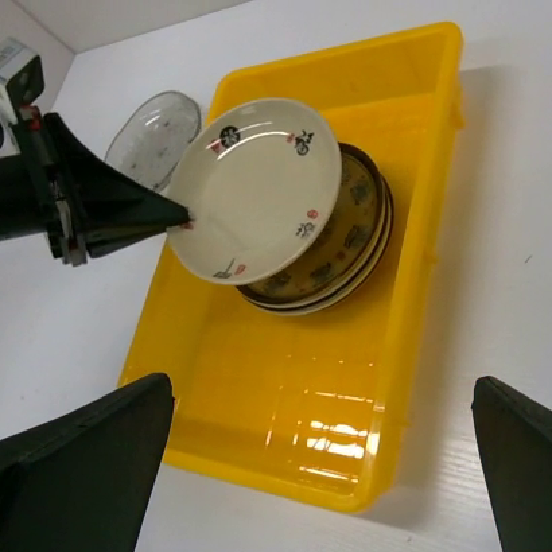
The Euclidean distance from the gripper fingertips to the cream plate located at (257, 178) is 11.7 inches.
